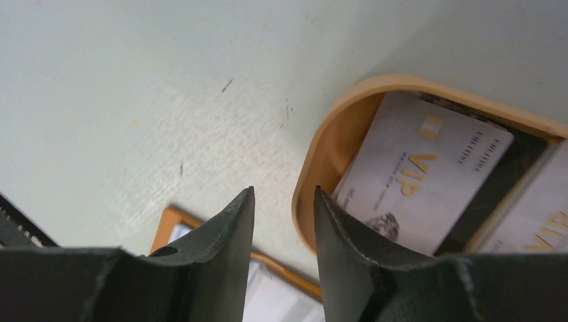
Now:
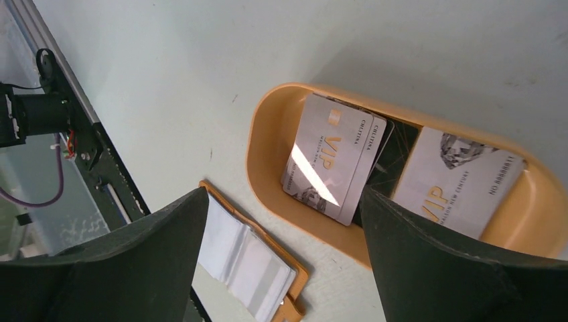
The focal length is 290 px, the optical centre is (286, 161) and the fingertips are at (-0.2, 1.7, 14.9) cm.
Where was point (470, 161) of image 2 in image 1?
out of view
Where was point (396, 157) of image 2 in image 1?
[504, 181]
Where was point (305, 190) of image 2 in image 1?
[365, 221]
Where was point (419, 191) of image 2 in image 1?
[535, 218]
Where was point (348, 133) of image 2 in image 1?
[450, 149]
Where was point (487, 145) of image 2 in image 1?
out of view
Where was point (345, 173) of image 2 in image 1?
[435, 201]
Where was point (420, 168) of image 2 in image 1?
[545, 192]
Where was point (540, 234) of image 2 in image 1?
out of view
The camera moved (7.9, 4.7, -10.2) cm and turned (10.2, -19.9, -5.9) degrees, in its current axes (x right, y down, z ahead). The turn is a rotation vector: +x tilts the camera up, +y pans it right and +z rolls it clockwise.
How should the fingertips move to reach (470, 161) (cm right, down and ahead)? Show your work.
In image 1: out of view, so can't triangulate
Depth by eye ≈ 17.3 cm
Right of the camera = (x − centre x) × depth / focal length = (470 − 286) × 17.3 / 290 = 11.0 cm
Down from the camera = (y − centre y) × depth / focal length = (161 − 161) × 17.3 / 290 = 0.0 cm
Offset = (right, down, depth) − fingertips = (11.0, 0.0, 17.3) − (-0.2, 1.7, 14.9) = (11.2, -1.7, 2.4) cm
Is that point where the fingertips would close? no
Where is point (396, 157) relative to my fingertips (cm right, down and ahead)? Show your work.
In image 1: (504, 181)
Lens distortion: small
With the camera's turn undone = (504, 181) rotated by (-10.2, 19.9, 5.9) degrees = (740, 299)
Disparity in x = 740 − 396 = 344 px
Pixels from centre = 740 − 286 = 454 px
Depth = (focal length × move right − pixels from centre × move ahead) / disparity = (290 × 7.9 − 454 × (-10.2)) / 344 = (2291 − (-4630.8)) / 344 = 6921.8 / 344 = 20.1 cm
Right of the camera = (x − centre x) × depth / focal length = (396 − 286) × 20.1 / 290 = 7.6 cm
Down from the camera = (y − centre y) × depth / focal length = (157 − 161) × 20.1 / 290 = -0.3 cm
Offset = (right, down, depth) − fingertips = (7.6, -0.3, 20.1) − (-0.2, 1.7, 14.9) = (7.8, -2.0, 5.2) cm
Is that point where the fingertips would close? no
